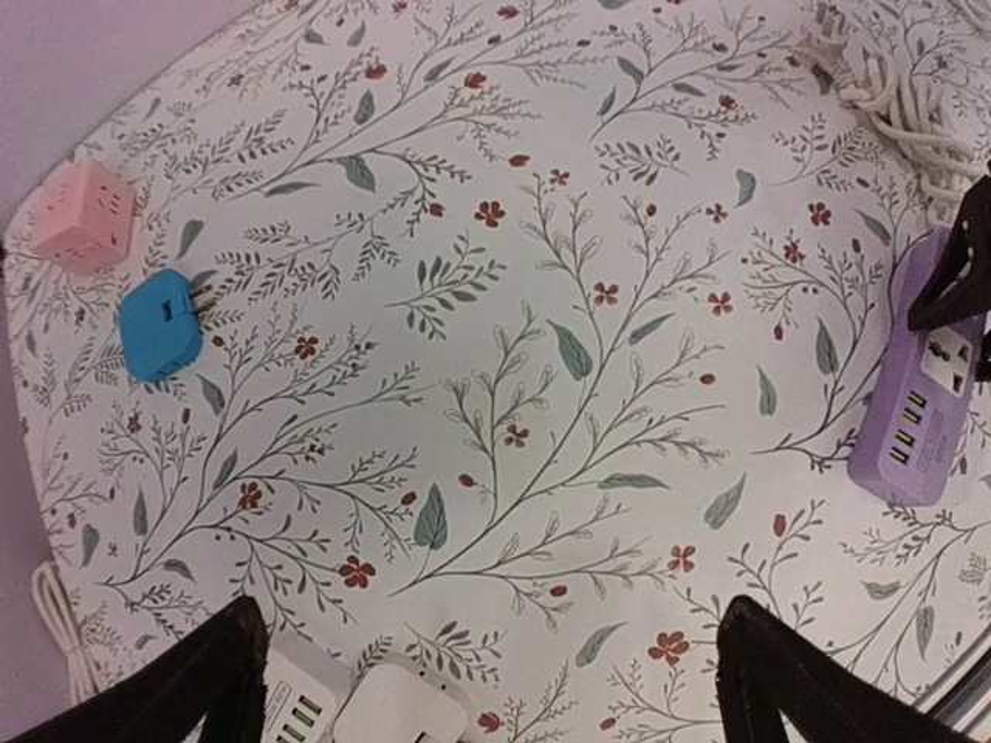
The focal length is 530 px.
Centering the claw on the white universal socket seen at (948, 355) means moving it 241 mm right and 5 mm up.
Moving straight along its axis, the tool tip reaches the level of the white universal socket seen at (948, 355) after 128 mm.
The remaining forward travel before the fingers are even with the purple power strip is 103 mm.
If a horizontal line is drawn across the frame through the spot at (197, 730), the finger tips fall above it.
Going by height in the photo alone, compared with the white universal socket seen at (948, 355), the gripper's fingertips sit lower.
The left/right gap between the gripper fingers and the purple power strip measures 202 mm right.
